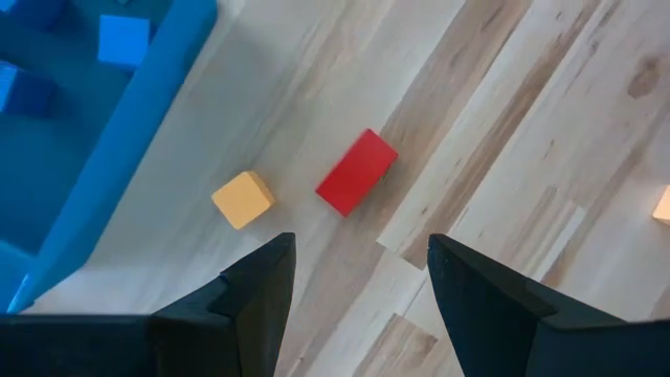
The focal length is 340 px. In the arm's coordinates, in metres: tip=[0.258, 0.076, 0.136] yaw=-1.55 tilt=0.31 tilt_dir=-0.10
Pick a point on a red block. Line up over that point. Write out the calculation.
Red block: at (356, 172)
Where the gripper would land: (344, 210)
Gap right in the image ≈ 0.009 m
Gap up in the image ≈ 0.028 m
Image right, in the arm's axes = (cos(yaw), sin(yaw)) = (cos(-1.55), sin(-1.55)) = (0.021, -1.000)
Image up, in the arm's axes = (-sin(yaw), cos(yaw)) = (1.000, 0.021)
Move = gap right × image right + gap up × image up = 0.009 × (0.021, -1.000) + 0.028 × (1.000, 0.021) = (0.028, -0.008) m
Goal = tip + move = (0.258, 0.076) + (0.028, -0.008) = (0.286, 0.068) m
Length of the move = √(0.028² + (-0.008)²) = 0.029 m
Already lined up (within 0.02 m)? 0.029 ≥ 0.02, so no
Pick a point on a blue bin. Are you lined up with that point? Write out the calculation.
Blue bin: at (94, 157)
Where the gripper would land: (344, 210)
Gap right in the image ≈ -0.139 m
Gap up in the image ≈ 0.035 m
Image right, in the arm's axes = (cos(yaw), sin(yaw)) = (cos(-1.55), sin(-1.55)) = (0.021, -1.000)
Image up, in the arm's axes = (-sin(yaw), cos(yaw)) = (1.000, 0.021)
Move = gap right × image right + gap up × image up = -0.139 × (0.021, -1.000) + 0.035 × (1.000, 0.021) = (0.032, 0.140) m
Goal = tip + move = (0.258, 0.076) + (0.032, 0.140) = (0.290, 0.216) m
Length of the move = √(0.032² + 0.140²) = 0.144 m
Lined up (within 0.02 m)? 0.144 ≥ 0.02, so no
